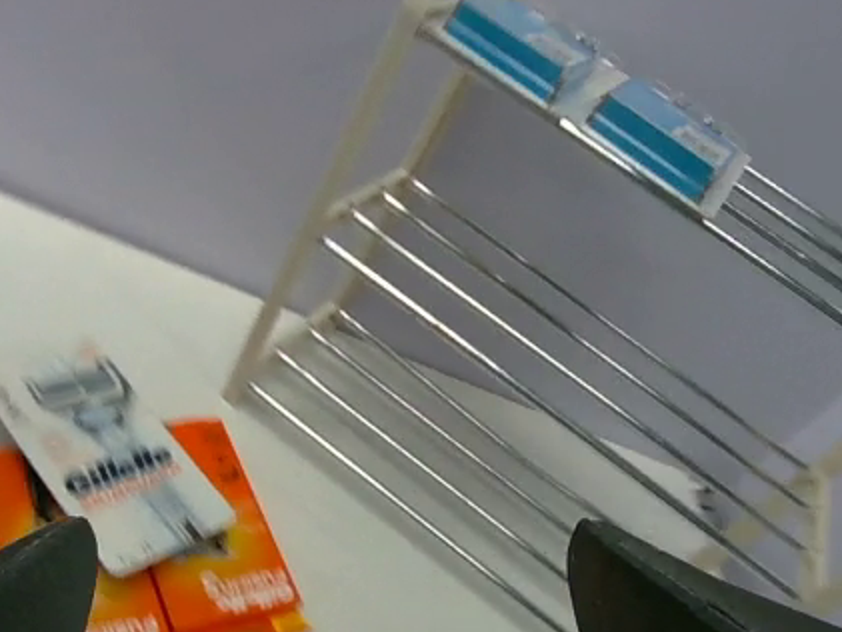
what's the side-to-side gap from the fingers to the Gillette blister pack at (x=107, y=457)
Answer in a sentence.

With respect to the gripper tips, the lateral displacement of the Gillette blister pack at (x=107, y=457) is 15.5 cm left.

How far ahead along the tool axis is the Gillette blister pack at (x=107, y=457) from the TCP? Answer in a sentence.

Only counting the approach direction, the Gillette blister pack at (x=107, y=457) is forward of the fingertip plane by 25.7 cm.

